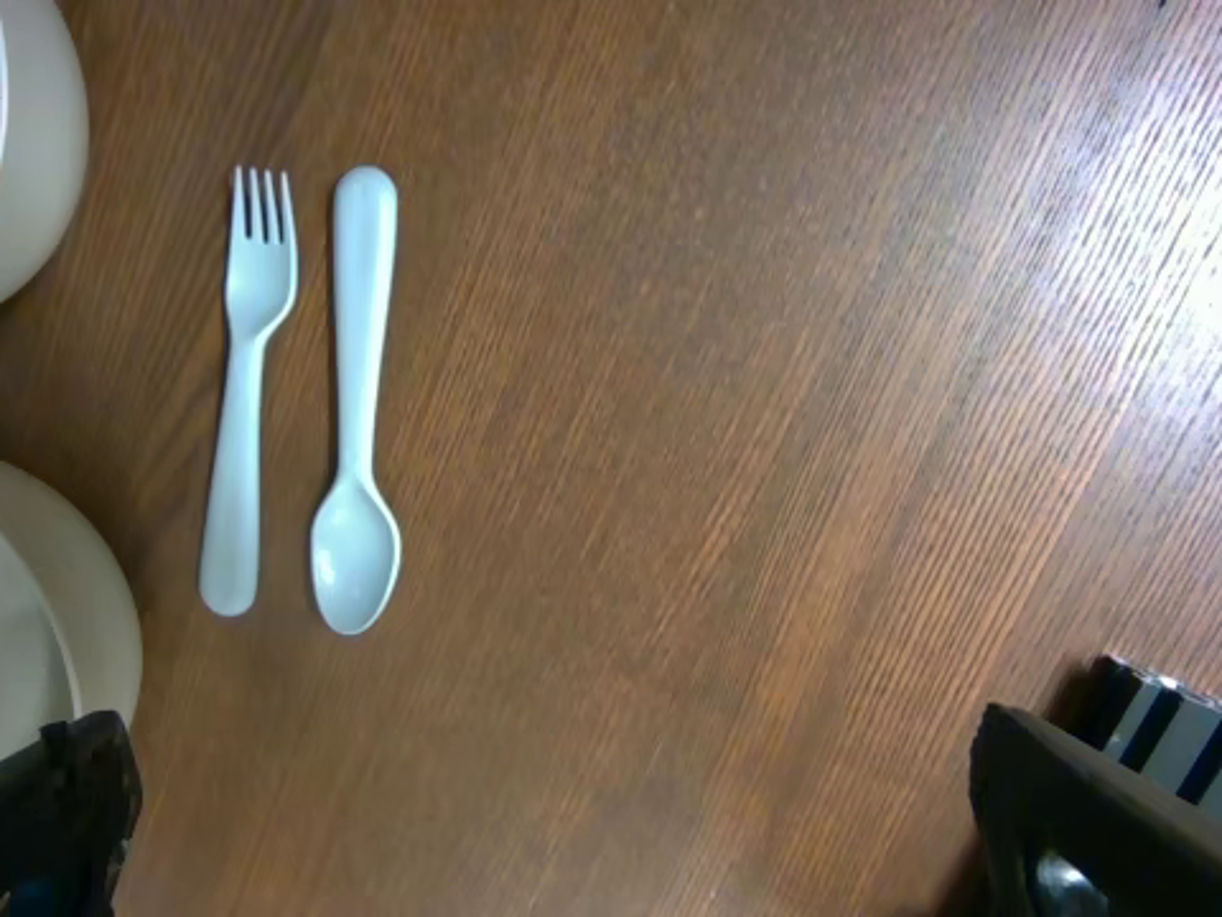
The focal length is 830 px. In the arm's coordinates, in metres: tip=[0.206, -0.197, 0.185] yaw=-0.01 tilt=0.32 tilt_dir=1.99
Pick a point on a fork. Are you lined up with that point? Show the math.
Fork: at (260, 289)
Spot straight below the gripper: (611, 477)
Gap right in the image ≈ -0.123 m
Gap up in the image ≈ 0.065 m
Image right, in the arm's axes = (cos(yaw), sin(yaw)) = (cos(-0.01), sin(-0.01)) = (1.000, -0.010)
Image up, in the arm's axes = (-sin(yaw), cos(yaw)) = (0.010, 1.000)
Move = gap right × image right + gap up × image up = -0.123 × (1.000, -0.010) + 0.065 × (0.010, 1.000) = (-0.122, 0.066) m
New position = tip + move = (0.206, -0.197) + (-0.122, 0.066) = (0.084, -0.131) m
Distance to move = √((-0.122)² + 0.066²) = 0.139 m
Lined up (within 0.02 m)? 0.139 ≥ 0.02, so no
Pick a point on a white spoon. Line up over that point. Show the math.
White spoon: at (355, 531)
Spot straight below the gripper: (611, 477)
Gap right in the image ≈ -0.090 m
Gap up in the image ≈ -0.021 m
Image right, in the arm's axes = (cos(yaw), sin(yaw)) = (cos(-0.01), sin(-0.01)) = (1.000, -0.010)
Image up, in the arm's axes = (-sin(yaw), cos(yaw)) = (0.010, 1.000)
Move = gap right × image right + gap up × image up = -0.090 × (1.000, -0.010) + (-0.021) × (0.010, 1.000) = (-0.090, -0.020) m
New position = tip + move = (0.206, -0.197) + (-0.090, -0.020) = (0.116, -0.217) m
Distance to move = √((-0.090)² + (-0.020)²) = 0.092 m
Lined up before moving (within 0.02 m)? 0.092 ≥ 0.02, so no
